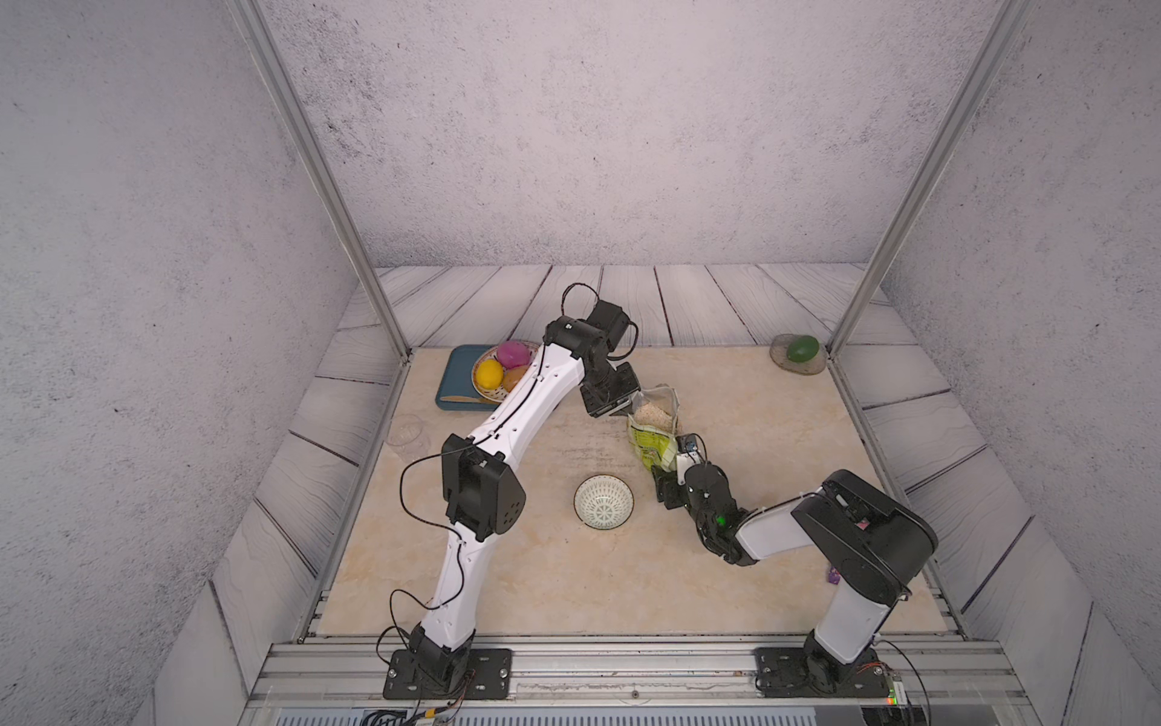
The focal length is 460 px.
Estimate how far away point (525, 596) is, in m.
0.84
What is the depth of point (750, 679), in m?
0.75
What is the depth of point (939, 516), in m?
0.91
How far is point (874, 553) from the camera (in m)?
0.48
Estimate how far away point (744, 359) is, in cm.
121.7
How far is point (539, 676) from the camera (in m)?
0.76
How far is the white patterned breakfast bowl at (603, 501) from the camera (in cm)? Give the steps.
Real size ~ 11.8 cm
Endpoints: (582, 522), (624, 480)
Size in pixels = sqrt((624 - 582)**2 + (522 - 480)**2) = 59 px
Depth = focal length * real size / size in pixels = 460 * 11.8 / 59 = 92.0 cm
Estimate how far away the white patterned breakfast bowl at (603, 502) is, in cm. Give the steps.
Real size ~ 12.0 cm
Endpoints: (582, 480), (624, 523)
Size in pixels = sqrt((624 - 582)**2 + (523 - 480)**2) = 60 px
Depth = focal length * real size / size in pixels = 460 * 12.0 / 60 = 92.0 cm
